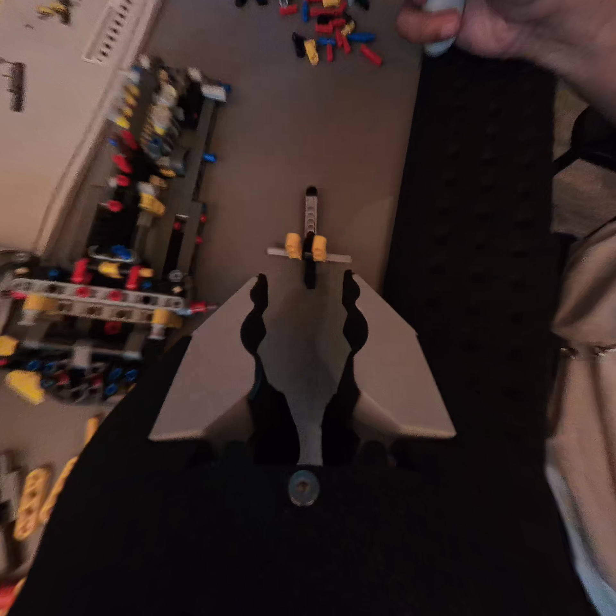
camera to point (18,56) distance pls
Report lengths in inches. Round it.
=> 8 in.
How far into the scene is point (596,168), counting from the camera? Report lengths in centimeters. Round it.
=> 113 cm from the camera.
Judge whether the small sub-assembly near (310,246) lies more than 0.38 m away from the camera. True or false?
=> false
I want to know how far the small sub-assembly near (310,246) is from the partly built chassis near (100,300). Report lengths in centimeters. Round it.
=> Around 12 cm.
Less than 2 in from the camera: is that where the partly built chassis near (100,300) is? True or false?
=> false
